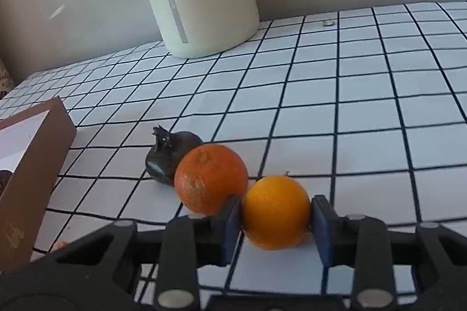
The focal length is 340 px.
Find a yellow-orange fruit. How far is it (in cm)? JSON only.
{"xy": [276, 211], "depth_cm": 12.8}
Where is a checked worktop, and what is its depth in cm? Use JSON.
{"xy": [466, 132], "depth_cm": 20.2}
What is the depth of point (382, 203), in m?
0.17
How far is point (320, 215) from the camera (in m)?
0.11
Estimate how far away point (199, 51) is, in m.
0.40
